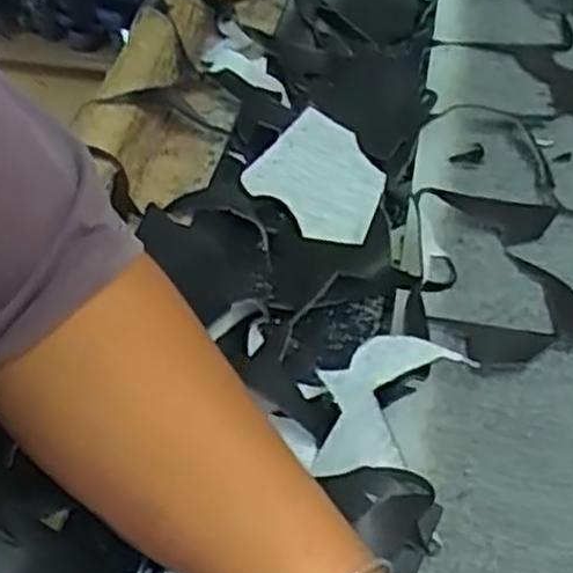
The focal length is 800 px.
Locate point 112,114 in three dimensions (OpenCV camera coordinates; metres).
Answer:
(-0.118, -0.118, 0.556)

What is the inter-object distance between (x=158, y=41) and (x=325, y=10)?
0.565 feet

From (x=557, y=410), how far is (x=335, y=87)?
328 mm

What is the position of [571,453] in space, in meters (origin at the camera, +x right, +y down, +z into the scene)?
(0.146, 0.086, 0.404)

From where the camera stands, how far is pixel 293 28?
700mm

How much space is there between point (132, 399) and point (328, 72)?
0.407m

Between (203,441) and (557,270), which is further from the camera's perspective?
(557,270)

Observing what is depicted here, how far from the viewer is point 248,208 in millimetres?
545

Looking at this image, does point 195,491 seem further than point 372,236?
No

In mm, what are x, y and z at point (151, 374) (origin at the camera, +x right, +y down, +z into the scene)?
(-53, 35, 319)

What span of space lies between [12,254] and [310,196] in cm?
28.5

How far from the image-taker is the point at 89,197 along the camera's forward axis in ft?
1.121

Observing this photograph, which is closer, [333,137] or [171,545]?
[171,545]

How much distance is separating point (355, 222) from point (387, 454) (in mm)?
209

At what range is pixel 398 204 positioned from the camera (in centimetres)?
56.3

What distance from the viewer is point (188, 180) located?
0.571m

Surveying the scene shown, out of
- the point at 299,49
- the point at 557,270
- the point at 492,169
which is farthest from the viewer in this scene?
the point at 299,49

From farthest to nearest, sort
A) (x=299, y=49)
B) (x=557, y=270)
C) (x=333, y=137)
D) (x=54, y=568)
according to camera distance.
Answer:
1. (x=299, y=49)
2. (x=333, y=137)
3. (x=557, y=270)
4. (x=54, y=568)

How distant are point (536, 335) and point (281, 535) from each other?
0.226 m

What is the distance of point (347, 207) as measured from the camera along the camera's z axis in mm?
561

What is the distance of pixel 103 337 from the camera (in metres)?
0.323

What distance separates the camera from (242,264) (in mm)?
525

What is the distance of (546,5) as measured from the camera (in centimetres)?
66.9
